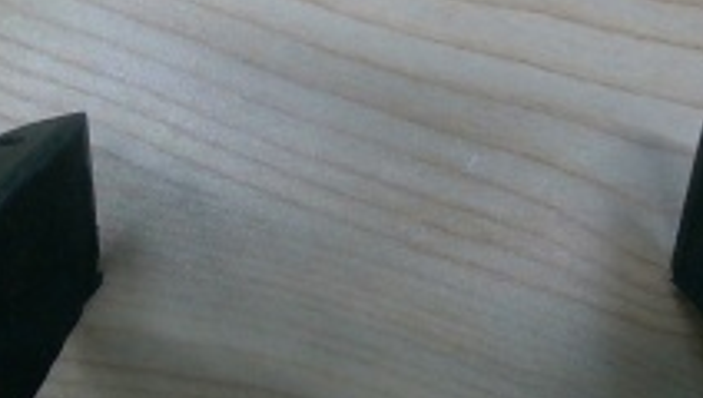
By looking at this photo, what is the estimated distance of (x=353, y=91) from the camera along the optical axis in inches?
4.46

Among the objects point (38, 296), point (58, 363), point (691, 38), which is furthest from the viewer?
point (691, 38)

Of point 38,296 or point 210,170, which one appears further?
point 210,170

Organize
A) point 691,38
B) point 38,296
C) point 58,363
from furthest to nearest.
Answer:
point 691,38, point 58,363, point 38,296

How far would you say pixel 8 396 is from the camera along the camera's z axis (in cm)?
7.0

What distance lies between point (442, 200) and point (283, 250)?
2.4 cm

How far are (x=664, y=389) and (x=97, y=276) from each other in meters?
0.08

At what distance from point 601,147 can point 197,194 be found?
0.06 meters

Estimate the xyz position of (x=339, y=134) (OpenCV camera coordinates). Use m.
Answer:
(-0.002, -0.010, 0.110)

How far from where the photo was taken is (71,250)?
0.08 meters

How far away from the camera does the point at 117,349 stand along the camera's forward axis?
0.10m

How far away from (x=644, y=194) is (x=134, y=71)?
0.08 m

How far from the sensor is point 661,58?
4.64 inches

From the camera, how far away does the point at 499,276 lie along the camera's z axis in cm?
10.3

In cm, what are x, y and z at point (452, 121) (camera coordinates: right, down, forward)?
(1.6, -1.2, 11.2)

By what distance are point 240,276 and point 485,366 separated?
3.5 cm

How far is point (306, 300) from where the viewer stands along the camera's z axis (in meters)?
0.10

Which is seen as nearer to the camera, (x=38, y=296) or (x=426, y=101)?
(x=38, y=296)

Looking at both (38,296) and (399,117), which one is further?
(399,117)

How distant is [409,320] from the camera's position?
0.330 ft

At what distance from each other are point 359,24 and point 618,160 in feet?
0.15

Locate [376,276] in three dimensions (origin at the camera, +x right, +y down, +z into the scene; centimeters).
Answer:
(0.3, 1.1, 10.3)

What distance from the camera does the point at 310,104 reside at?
0.11 meters
